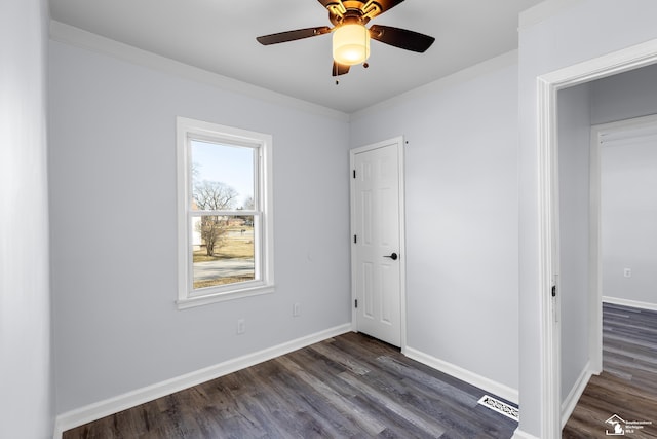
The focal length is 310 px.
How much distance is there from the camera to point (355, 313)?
3.82 metres

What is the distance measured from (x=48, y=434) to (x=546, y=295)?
2758 mm

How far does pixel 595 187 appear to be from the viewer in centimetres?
277

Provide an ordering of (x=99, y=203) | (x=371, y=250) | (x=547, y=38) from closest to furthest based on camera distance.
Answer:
1. (x=547, y=38)
2. (x=99, y=203)
3. (x=371, y=250)

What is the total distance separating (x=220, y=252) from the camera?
2928 mm

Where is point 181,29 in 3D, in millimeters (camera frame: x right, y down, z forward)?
(-999, -1288, 2115)

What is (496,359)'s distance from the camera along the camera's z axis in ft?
8.32

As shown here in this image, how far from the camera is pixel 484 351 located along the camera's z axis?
2.62 m

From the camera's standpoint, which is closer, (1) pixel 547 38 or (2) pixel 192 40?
(1) pixel 547 38

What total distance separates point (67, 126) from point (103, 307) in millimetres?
1270

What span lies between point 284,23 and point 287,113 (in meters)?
1.25

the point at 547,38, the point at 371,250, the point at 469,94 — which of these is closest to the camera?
the point at 547,38

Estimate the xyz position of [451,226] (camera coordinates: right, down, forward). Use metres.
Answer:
(1.11, 0.07, 2.83)

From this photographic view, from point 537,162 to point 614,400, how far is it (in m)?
2.04

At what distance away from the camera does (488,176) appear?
258 centimetres

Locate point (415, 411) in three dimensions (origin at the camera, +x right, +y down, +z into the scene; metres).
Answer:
(0.63, 1.40, 2.28)

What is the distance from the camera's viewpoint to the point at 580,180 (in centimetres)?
256

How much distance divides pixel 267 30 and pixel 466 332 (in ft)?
9.42

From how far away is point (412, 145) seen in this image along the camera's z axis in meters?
3.15

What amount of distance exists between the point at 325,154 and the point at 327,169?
17cm

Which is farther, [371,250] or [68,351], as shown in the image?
[371,250]

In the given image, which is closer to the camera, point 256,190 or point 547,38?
point 547,38

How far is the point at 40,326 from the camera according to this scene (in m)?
1.18
